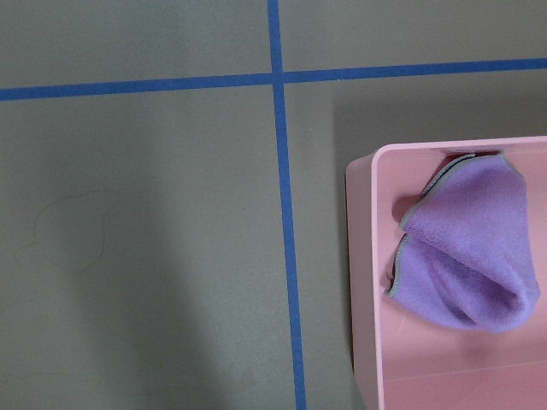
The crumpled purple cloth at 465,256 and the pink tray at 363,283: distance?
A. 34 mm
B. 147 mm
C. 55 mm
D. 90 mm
D
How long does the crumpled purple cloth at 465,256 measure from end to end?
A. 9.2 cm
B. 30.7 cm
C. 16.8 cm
C
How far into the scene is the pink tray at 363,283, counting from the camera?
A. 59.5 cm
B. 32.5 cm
B
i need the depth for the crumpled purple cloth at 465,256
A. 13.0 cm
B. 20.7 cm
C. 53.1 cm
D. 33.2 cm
D
